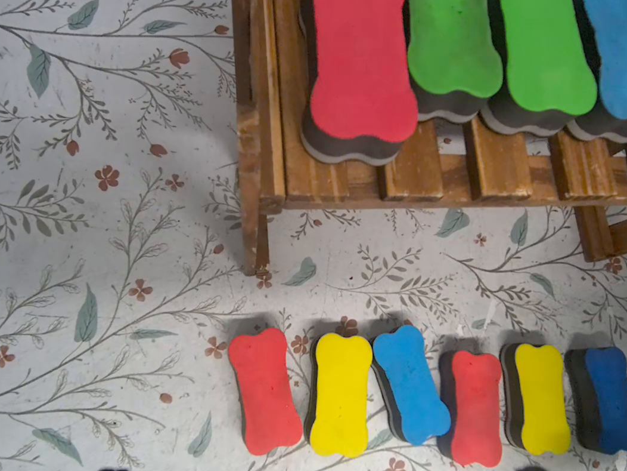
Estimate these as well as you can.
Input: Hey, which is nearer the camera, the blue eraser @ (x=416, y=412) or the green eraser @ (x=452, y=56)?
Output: In the depth comparison of the blue eraser @ (x=416, y=412) and the green eraser @ (x=452, y=56), the closer one is the green eraser.
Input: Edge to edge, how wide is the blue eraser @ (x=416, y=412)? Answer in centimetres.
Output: The estimated width of the blue eraser @ (x=416, y=412) is 3 cm.
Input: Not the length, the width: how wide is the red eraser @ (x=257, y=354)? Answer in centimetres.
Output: To grasp the red eraser @ (x=257, y=354), the gripper must open about 3 cm.
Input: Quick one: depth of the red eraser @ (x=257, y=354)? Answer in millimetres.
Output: The red eraser @ (x=257, y=354) appears at a camera distance of 255 mm.
